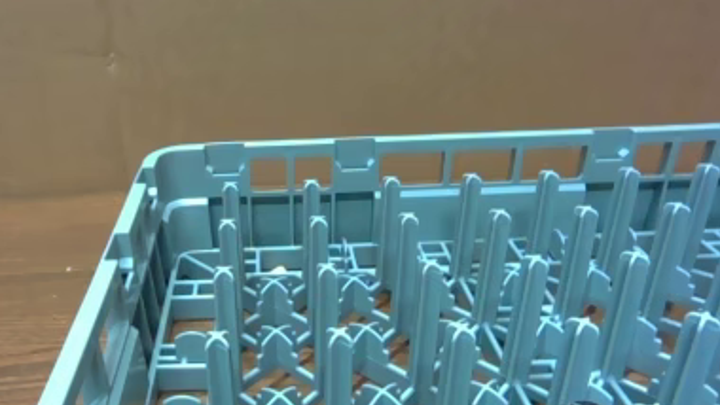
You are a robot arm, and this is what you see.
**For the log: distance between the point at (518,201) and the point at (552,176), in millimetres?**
36 millimetres.

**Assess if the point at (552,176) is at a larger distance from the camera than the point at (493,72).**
No.

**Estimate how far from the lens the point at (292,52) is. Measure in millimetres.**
572 millimetres.

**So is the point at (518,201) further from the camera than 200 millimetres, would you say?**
Yes.

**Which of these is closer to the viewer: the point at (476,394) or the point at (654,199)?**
The point at (476,394).

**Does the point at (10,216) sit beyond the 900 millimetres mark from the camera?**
No.

